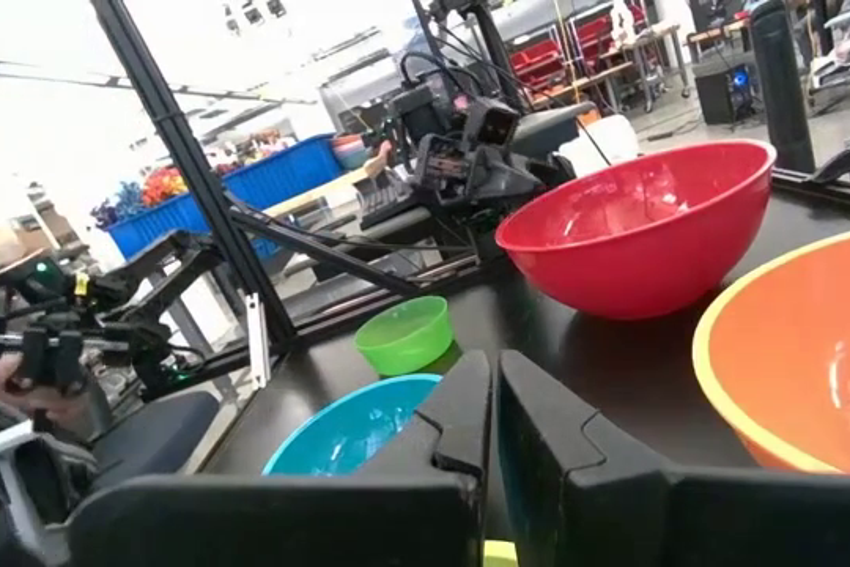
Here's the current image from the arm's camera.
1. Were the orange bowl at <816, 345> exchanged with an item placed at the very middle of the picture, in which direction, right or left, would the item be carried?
Right
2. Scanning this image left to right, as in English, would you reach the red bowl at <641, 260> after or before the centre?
After
